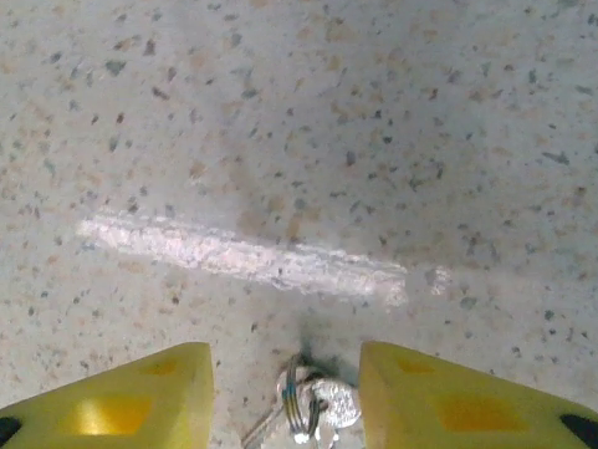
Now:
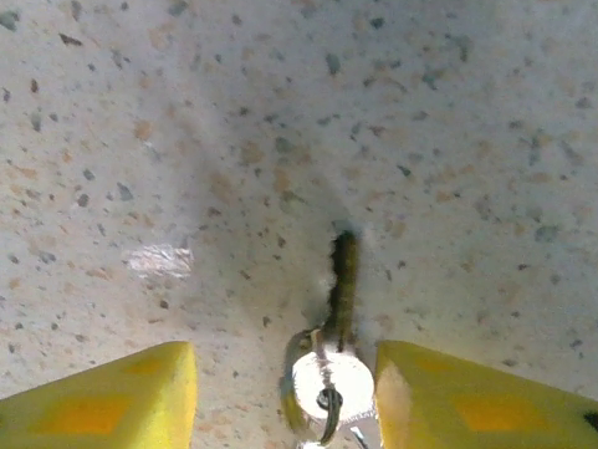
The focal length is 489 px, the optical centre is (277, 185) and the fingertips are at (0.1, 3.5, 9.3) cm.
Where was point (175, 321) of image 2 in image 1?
[182, 314]
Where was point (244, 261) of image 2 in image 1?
[250, 279]
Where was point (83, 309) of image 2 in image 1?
[106, 291]
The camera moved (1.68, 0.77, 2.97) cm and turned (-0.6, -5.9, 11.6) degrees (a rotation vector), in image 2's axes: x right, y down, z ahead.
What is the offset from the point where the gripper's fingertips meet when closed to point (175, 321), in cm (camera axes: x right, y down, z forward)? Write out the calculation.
Match in image 1: (182, 314)
Lens distortion: small
Without the rotation = (182, 314) rotated by (0.6, 5.9, -11.6) degrees = (260, 318)
Disparity in x = 260 - 175 = 85 px
Pixels from centre = 260 - 277 = -17 px
Depth = (focal length * move right - pixels from centre * move ahead) / disparity = (489 * 1.68 - (-17) * 2.97) / 85 = (821.52 - (-50.49)) / 85 = 872.01 / 85 = 10.3 cm
Right of the camera = (x - centre x) * depth / focal length = (175 - 277) * 10.3 / 489 = -2.1 cm
Down from the camera = (y - centre y) * depth / focal length = (321 - 185) * 10.3 / 489 = 2.9 cm
From the fingertips = (right, down, depth) - fingertips = (-2.1, 2.9, 10.3) - (0.1, 3.5, 9.3) = (-2.2, -0.6, 1.0) cm
If I closed now, would that point be between the fingertips? maybe
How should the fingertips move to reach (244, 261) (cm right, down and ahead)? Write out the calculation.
Match in image 1: (250, 279)
Lens distortion: small
Without the rotation = (250, 279) rotated by (0.6, 5.9, -11.6) degrees = (319, 272)
Disparity in x = 319 - 244 = 75 px
Pixels from centre = 319 - 277 = 42 px
Depth = (focal length * move right - pixels from centre * move ahead) / disparity = (489 * 1.68 - 42 * 2.97) / 75 = (821.52 - 124.74) / 75 = 696.78 / 75 = 9.3 cm
Right of the camera = (x - centre x) * depth / focal length = (244 - 277) * 9.3 / 489 = -0.6 cm
Down from the camera = (y - centre y) * depth / focal length = (261 - 185) * 9.3 / 489 = 1.4 cm
From the fingertips = (right, down, depth) - fingertips = (-0.6, 1.4, 9.3) - (0.1, 3.5, 9.3) = (-0.7, -2.1, 0.0) cm
If I closed now, would that point be between the fingertips? no
